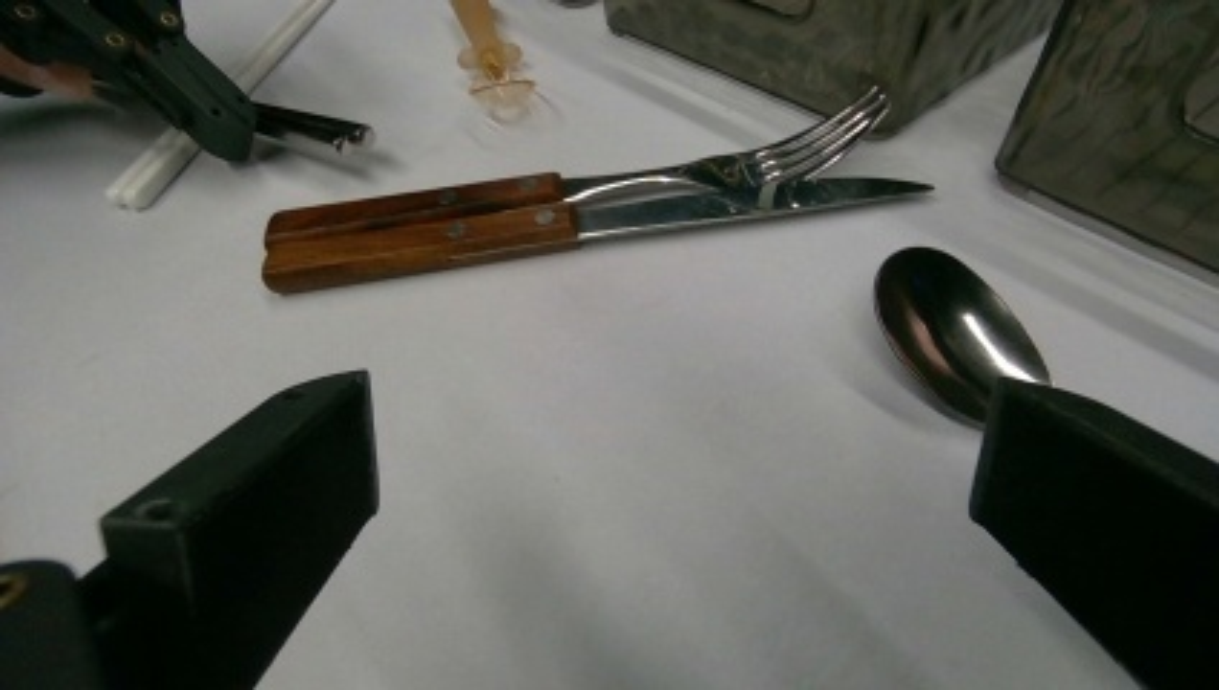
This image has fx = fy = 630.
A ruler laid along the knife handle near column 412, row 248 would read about 9.7 centimetres.
